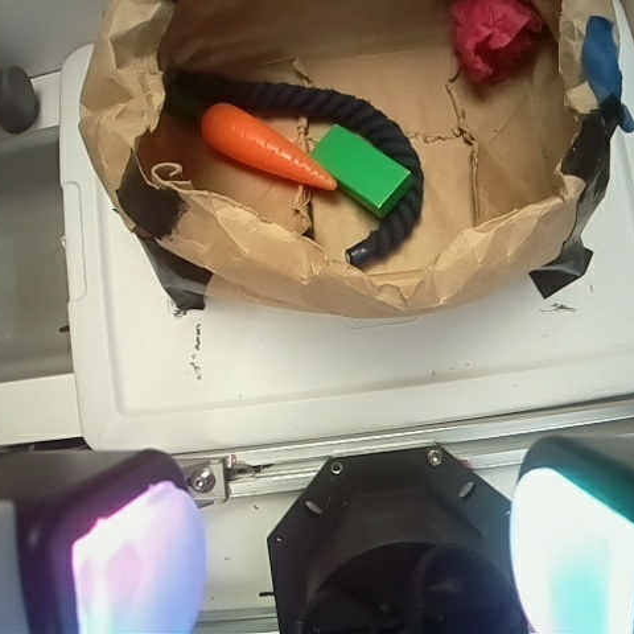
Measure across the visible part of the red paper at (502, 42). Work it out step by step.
Real size ≈ 4.9 cm
Edge pixels: (453, 42), (534, 42)
Size in the image = 534 − 453 = 81 px
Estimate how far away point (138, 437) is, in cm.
27.4
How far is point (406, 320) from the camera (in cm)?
27.3
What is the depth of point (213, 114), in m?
0.264
